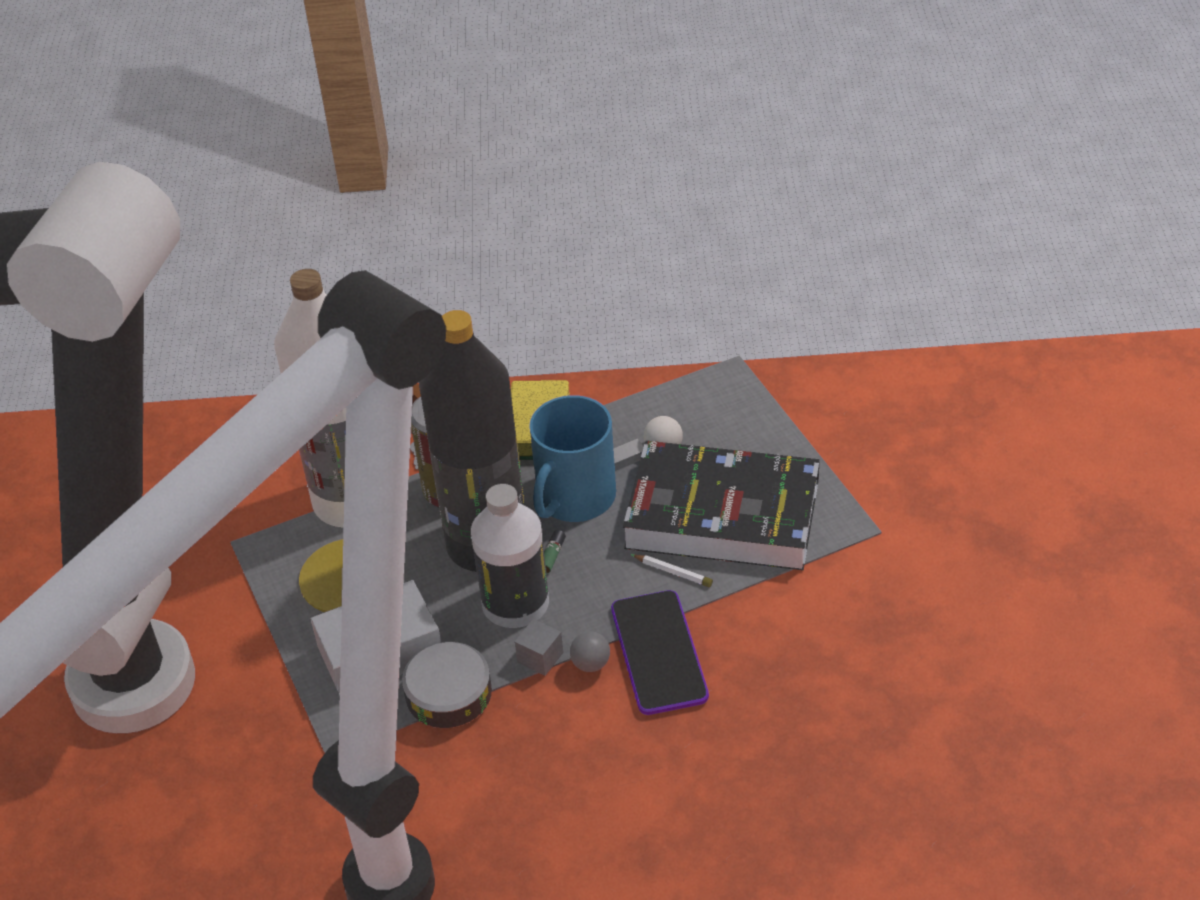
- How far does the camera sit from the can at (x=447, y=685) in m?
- Maybe 1.76 meters.
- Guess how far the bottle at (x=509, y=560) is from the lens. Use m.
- The bottle at (x=509, y=560) sits about 1.78 meters away.
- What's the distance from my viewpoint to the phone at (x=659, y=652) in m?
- The phone at (x=659, y=652) sits about 1.81 meters away.
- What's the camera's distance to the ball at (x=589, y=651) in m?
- 1.78 meters, roughly.
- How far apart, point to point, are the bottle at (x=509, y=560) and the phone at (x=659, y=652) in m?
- roughly 0.18 meters
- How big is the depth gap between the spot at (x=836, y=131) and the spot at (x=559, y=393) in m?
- Looks like 1.73 meters.
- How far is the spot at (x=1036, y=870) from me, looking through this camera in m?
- That's 1.63 meters.
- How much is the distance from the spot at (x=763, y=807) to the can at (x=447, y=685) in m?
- 0.32 meters
